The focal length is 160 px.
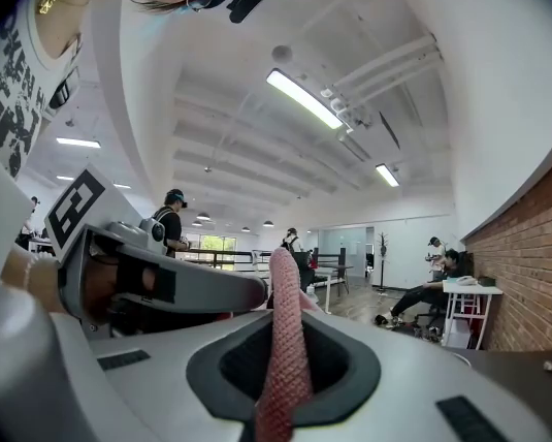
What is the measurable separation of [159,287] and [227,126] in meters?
3.66

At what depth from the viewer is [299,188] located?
575.0 centimetres

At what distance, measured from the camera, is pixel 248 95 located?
2.15 metres

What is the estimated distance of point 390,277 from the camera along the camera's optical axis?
3841 millimetres

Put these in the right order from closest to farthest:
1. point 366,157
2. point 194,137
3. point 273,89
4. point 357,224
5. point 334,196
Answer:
point 273,89
point 366,157
point 194,137
point 357,224
point 334,196

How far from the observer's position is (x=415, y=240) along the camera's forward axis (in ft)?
11.22

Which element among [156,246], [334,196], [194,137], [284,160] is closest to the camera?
[156,246]

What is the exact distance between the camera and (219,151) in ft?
12.34

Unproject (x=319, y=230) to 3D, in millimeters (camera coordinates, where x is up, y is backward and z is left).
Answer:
(-365, -5701, -1643)

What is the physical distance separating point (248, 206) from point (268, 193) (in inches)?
36.66

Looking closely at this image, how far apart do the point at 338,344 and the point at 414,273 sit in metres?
5.20

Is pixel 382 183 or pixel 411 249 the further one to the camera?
pixel 382 183

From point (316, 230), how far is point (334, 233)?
715mm

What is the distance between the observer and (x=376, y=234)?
178.44 inches

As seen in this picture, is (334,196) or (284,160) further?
(334,196)

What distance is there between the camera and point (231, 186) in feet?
17.79

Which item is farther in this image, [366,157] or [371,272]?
[371,272]

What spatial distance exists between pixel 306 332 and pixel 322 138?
368.0 cm

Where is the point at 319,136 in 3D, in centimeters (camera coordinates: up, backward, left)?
(182.6, -304.9, -90.3)

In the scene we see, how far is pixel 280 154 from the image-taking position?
4.04 m

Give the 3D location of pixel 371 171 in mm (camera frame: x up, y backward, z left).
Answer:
(1533, -4102, -2877)

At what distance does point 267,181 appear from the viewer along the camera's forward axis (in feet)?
16.86

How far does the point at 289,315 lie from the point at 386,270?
17.788 ft
